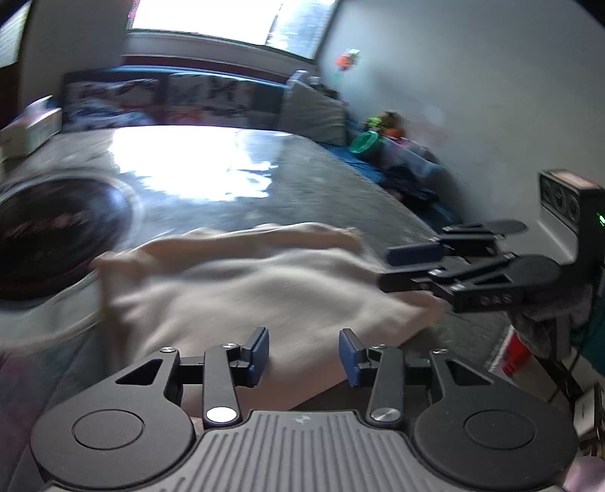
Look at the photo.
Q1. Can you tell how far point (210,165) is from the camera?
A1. 414 millimeters

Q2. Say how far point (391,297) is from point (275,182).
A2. 276 millimeters

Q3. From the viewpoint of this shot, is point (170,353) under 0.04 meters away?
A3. No

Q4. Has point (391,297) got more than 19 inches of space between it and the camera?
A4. No

